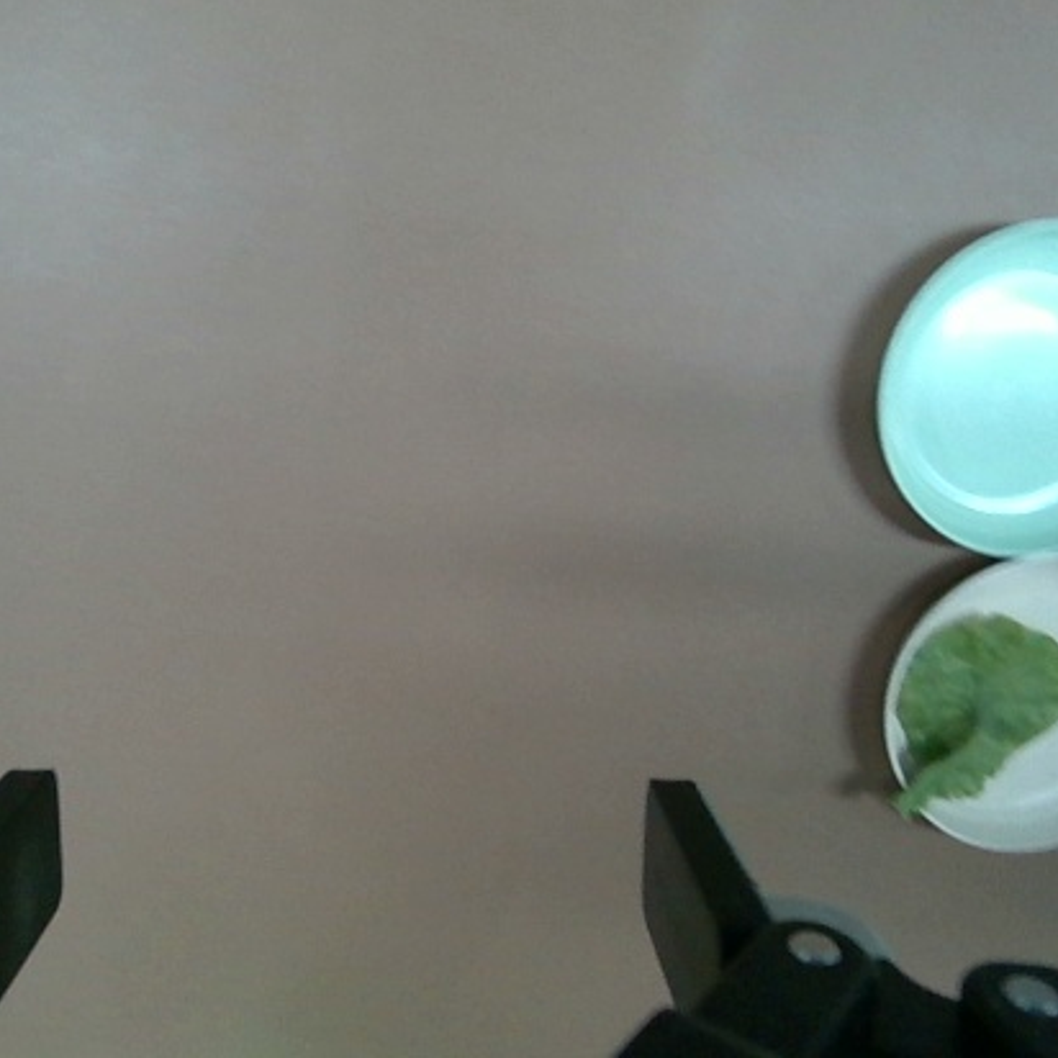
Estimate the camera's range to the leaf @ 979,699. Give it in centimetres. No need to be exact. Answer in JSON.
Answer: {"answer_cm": 63}
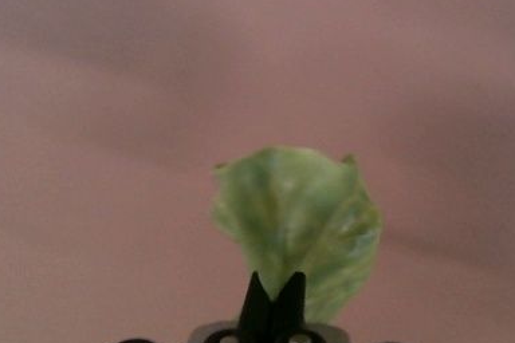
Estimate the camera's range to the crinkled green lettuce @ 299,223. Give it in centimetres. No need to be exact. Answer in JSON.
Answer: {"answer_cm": 16}
